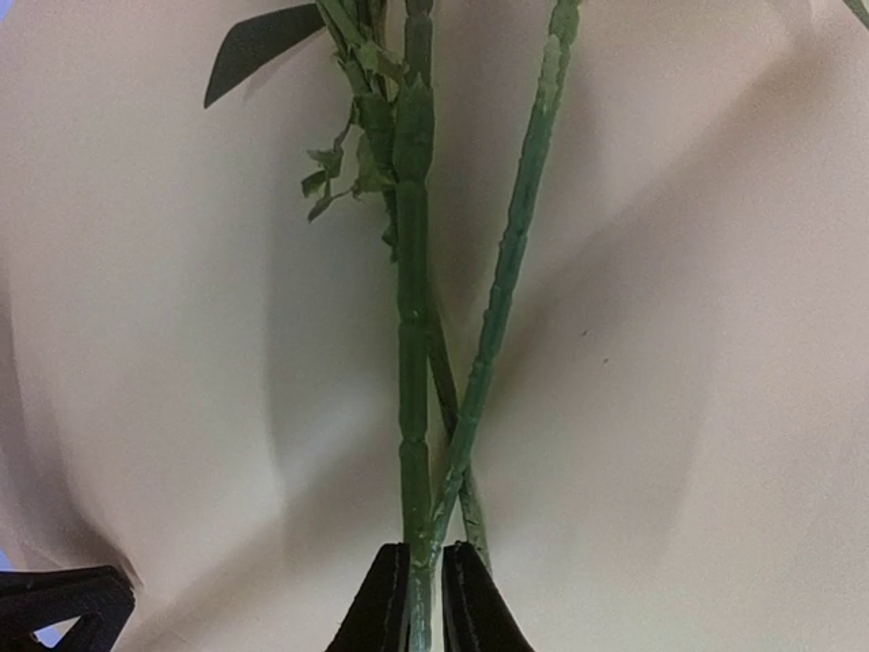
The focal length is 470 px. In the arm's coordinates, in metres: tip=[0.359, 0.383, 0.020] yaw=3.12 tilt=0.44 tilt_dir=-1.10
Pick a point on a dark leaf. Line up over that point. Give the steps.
Dark leaf: at (264, 37)
Going straight down, the gripper lands at: (448, 524)
Offset right in the picture: about -0.051 m
Offset up in the picture: about 0.130 m
Picture right, in the arm's axes = (cos(yaw), sin(yaw)) = (cos(3.12), sin(3.12)) = (-1.000, 0.022)
Picture up, in the arm's axes = (-sin(yaw), cos(yaw)) = (-0.022, -1.000)
Move = offset right * picture right + offset up * picture up = -0.051 * (-1.000, 0.022) + 0.130 * (-0.022, -1.000) = (0.048, -0.131) m
Goal = tip + move = (0.359, 0.383) + (0.048, -0.131) = (0.407, 0.252) m
Distance to move = sqrt(0.048^2 + (-0.131)^2) = 0.140 m
Already lined up (within 0.02 m)? 0.140 >= 0.02, so no
